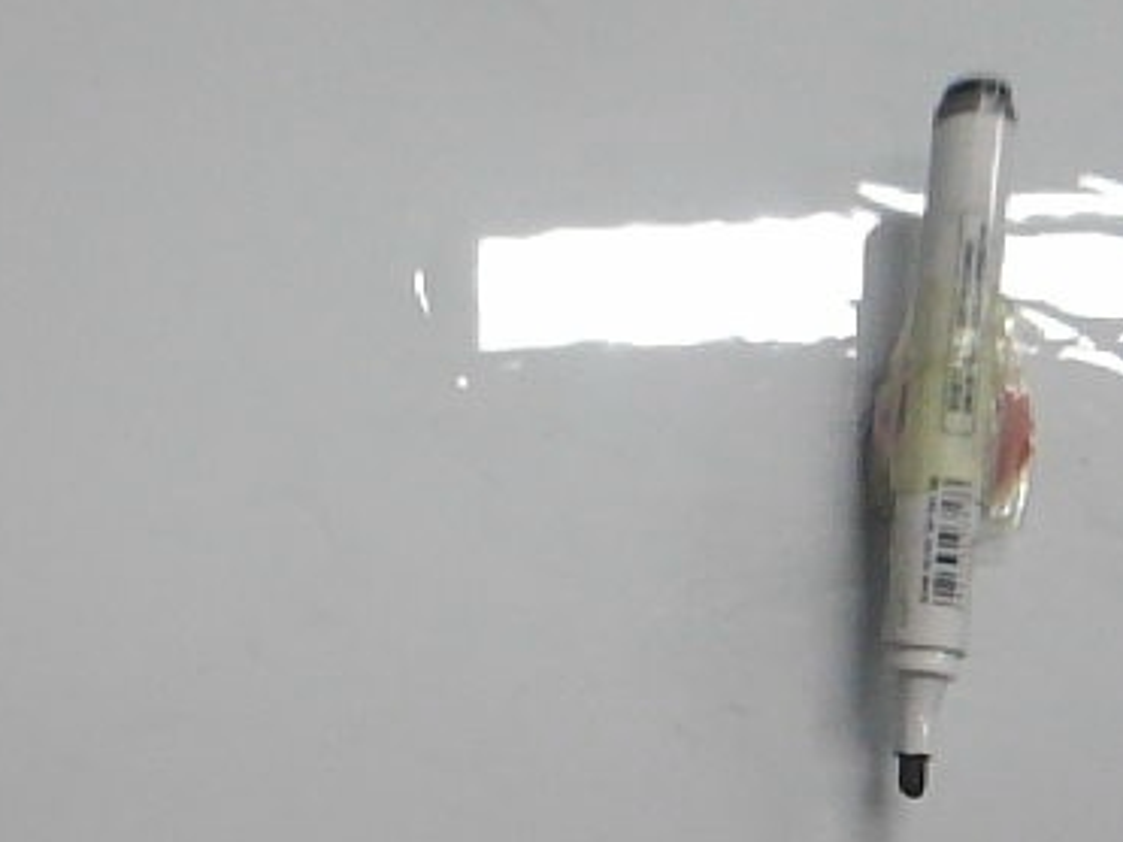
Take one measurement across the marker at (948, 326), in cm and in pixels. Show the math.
Physical size ≈ 12.9 cm
Endpoints: (934, 732), (957, 84)
Apparent size = √((957 − 934)² + (732 − 84)²) = 648 px
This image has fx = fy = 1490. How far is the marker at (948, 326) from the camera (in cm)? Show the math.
Distance = focal length × physical size / apparent size = 1490 × 12.9 / 648 = 29.7 cm
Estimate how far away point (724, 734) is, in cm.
28.6
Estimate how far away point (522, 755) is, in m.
0.285
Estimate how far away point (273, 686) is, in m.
0.289
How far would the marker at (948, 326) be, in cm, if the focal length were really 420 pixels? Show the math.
Distance = focal length × physical size / apparent size = 420 × 12.9 / 648 = 8.4 cm
